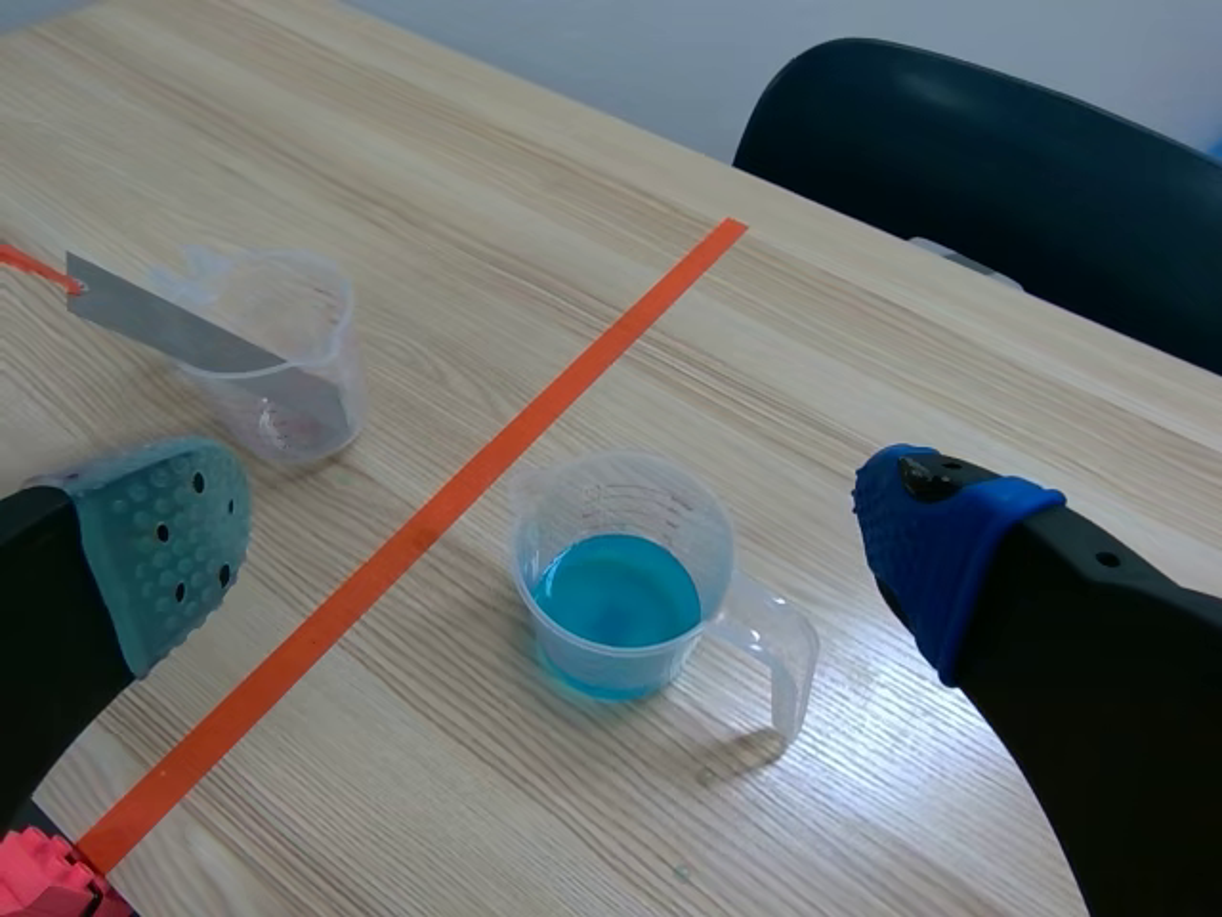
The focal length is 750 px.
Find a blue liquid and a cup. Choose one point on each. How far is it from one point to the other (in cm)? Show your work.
Blue liquid: pixel (617, 591), depth ~ 36.7 cm
Cup: pixel (608, 501), depth ~ 34.5 cm
Gap in the image plane ~ 4.6 cm
Depth gap = 36.7 - 34.5 = 2.2 cm
Distance = sqrt(gap in the image plane**2 + depth gap**2) = sqrt(4.6**2 + 2.2**2) = 5.1 cm
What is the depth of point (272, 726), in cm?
33.3
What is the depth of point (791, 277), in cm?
54.1
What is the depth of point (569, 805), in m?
0.323
